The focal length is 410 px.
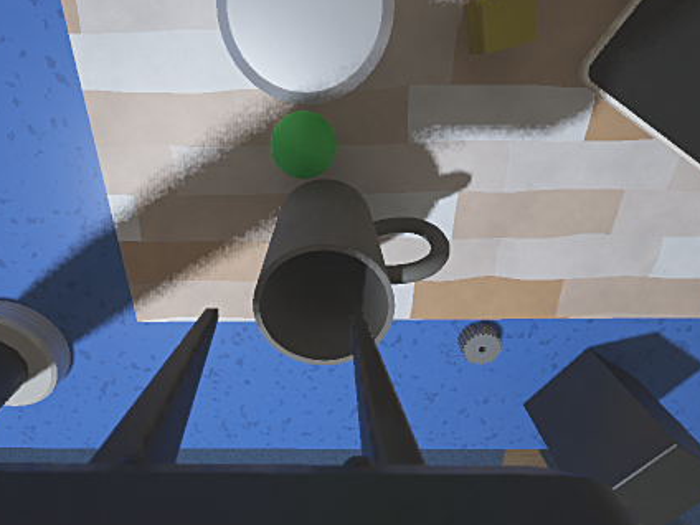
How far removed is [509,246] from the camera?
30.3 cm

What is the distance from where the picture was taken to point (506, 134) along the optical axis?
0.268 m

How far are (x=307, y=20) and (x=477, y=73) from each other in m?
0.166

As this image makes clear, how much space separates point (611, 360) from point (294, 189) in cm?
29.4

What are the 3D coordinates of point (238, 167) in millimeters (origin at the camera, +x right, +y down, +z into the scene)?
(-75, -63, 267)

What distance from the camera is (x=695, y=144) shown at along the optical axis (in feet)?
0.883

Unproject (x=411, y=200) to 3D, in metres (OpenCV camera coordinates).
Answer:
(0.042, -0.043, 0.284)

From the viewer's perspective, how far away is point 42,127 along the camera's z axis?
249mm

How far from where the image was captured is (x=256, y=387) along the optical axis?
352 mm

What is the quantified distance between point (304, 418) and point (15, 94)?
0.324 meters

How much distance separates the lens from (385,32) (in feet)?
0.398

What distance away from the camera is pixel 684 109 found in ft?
0.850

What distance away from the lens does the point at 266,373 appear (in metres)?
0.347

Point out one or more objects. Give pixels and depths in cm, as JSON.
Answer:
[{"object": "cube", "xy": [502, 20], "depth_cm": 21.5}, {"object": "mug", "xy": [334, 279], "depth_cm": 27.7}, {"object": "ball", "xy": [302, 144], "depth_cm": 22.4}, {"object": "can", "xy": [306, 10], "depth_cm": 11.6}, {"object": "box", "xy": [623, 439], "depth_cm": 29.2}, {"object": "gear", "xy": [479, 344], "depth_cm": 32.4}]

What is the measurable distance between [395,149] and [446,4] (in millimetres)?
85
